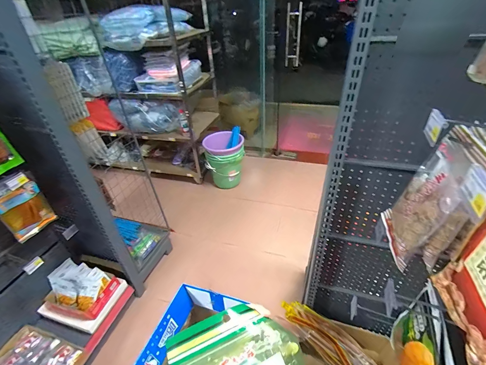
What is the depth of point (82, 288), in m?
1.202
